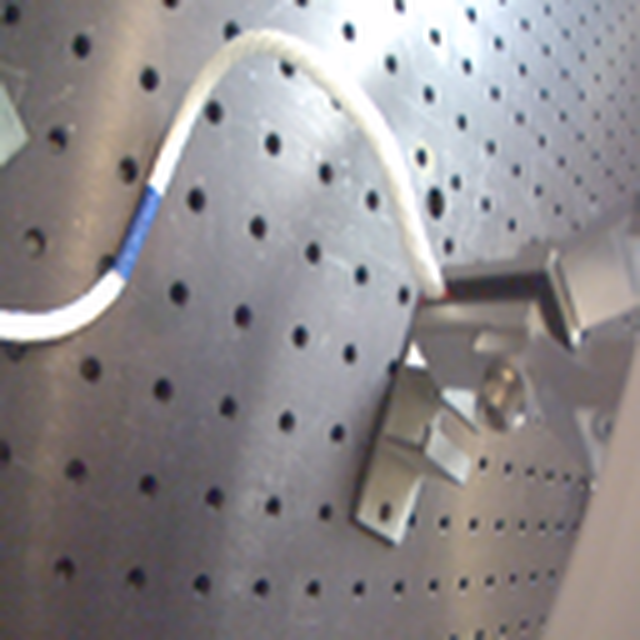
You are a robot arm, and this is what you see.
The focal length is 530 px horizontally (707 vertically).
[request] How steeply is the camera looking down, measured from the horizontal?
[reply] 55 deg
